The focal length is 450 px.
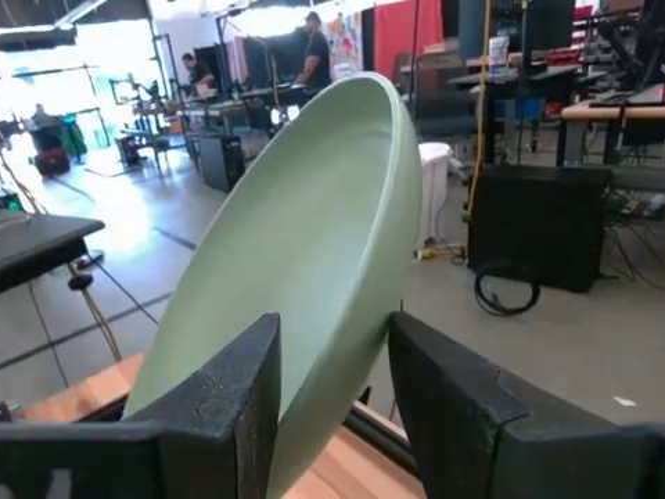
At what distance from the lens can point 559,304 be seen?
225.6 centimetres

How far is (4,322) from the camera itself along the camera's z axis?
2.653 meters

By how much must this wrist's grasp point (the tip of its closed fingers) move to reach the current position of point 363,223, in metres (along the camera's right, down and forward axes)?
(0.009, -0.028, 0.052)

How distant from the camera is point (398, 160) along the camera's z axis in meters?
0.105

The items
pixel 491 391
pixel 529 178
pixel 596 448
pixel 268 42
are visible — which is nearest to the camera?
pixel 596 448

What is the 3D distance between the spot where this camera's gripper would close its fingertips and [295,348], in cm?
5.9

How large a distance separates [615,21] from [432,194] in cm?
132.9

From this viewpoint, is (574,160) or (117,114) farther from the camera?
(117,114)

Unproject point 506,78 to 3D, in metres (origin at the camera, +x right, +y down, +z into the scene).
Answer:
(0.954, -0.945, 2.558)

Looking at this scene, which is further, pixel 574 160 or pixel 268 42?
pixel 268 42

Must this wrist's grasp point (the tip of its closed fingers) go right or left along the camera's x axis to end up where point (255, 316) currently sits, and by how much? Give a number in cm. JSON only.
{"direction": "left", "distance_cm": 3.7}

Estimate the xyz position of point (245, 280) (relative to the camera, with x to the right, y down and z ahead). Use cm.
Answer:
(-4.3, 1.5, 21.8)

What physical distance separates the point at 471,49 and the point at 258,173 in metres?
2.966

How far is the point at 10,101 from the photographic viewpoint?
4.639m

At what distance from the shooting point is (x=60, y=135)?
497.0 cm

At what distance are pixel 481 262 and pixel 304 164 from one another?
95.71 inches

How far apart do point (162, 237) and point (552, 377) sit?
3.098m

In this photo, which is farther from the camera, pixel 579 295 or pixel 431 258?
pixel 431 258

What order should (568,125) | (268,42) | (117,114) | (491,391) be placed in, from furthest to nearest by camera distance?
(117,114)
(268,42)
(568,125)
(491,391)

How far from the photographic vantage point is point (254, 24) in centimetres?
468.4

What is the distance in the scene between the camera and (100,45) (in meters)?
4.861

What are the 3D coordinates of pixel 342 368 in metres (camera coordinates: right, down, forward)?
(0.002, 0.025, 0.094)

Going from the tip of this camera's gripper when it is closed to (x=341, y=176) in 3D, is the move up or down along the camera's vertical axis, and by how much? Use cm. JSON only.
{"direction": "up", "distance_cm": 4.9}

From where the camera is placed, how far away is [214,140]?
15.912 ft

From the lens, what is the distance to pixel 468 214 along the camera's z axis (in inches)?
96.07

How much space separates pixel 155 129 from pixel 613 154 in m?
4.713

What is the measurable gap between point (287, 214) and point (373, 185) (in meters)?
0.063
